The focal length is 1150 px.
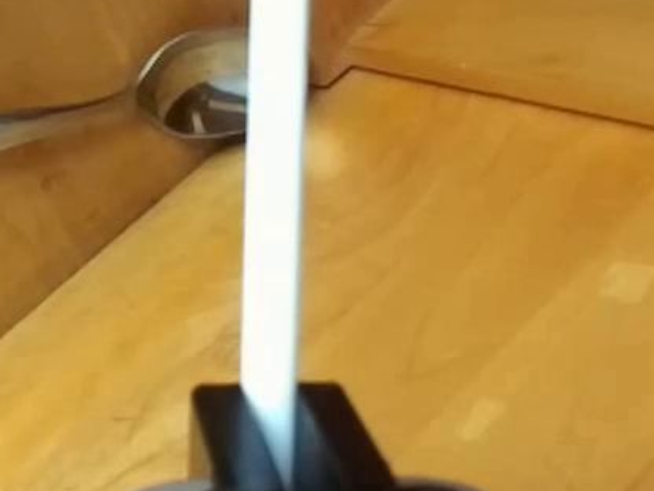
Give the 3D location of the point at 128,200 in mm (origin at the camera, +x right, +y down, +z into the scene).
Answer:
(-71, -16, 407)

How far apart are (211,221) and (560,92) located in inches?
4.59

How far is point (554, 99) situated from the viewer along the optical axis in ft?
1.263

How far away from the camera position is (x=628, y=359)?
302 mm

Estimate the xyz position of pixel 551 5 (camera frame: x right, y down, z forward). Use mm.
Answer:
(71, -79, 415)

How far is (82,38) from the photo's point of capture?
1.232 feet

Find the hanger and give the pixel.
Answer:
(275, 118)

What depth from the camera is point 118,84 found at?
39.0cm

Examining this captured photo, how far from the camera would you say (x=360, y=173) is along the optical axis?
394 millimetres

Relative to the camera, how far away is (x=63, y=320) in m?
0.382

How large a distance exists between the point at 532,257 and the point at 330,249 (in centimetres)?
6.2

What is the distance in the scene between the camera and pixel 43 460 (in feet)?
1.096

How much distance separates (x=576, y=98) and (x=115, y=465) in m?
0.178

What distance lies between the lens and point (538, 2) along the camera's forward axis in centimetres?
41.9

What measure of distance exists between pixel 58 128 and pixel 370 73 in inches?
4.98
